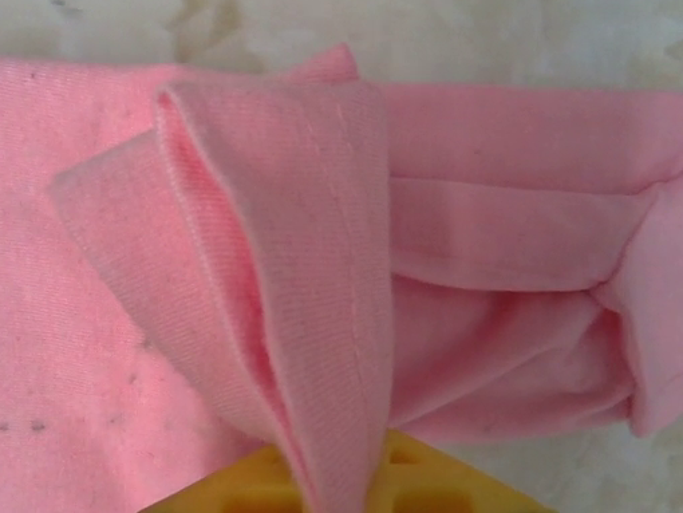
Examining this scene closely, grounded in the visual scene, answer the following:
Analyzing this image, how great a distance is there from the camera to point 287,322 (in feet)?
0.20

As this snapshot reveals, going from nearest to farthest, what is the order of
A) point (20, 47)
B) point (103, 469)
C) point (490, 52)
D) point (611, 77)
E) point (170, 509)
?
point (170, 509) < point (103, 469) < point (20, 47) < point (490, 52) < point (611, 77)

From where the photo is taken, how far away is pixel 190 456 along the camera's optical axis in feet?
0.35

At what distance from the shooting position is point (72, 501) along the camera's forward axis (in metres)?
0.11

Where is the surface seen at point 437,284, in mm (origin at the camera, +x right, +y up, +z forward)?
(31, -9, 171)

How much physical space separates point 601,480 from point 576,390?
85mm

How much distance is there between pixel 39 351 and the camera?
0.351ft

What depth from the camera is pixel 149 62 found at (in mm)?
146

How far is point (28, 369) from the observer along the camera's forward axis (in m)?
0.11

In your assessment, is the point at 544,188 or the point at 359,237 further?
the point at 544,188

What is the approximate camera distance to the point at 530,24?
185 millimetres

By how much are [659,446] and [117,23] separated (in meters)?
0.30

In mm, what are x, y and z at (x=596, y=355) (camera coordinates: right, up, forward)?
(99, -39, 203)

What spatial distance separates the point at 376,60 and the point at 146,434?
12.7 centimetres

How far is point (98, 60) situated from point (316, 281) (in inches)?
4.47

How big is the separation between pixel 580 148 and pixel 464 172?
0.05 m

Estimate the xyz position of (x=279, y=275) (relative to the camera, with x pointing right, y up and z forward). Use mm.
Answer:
(-7, -2, 60)

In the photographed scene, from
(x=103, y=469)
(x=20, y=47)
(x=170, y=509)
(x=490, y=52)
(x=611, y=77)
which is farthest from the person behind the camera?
(x=611, y=77)

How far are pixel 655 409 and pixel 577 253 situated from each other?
0.260 ft

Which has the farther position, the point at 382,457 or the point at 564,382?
the point at 564,382

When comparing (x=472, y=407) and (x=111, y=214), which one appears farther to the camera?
(x=472, y=407)

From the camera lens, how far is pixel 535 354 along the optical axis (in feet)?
0.61

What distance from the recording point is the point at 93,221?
6.6 centimetres
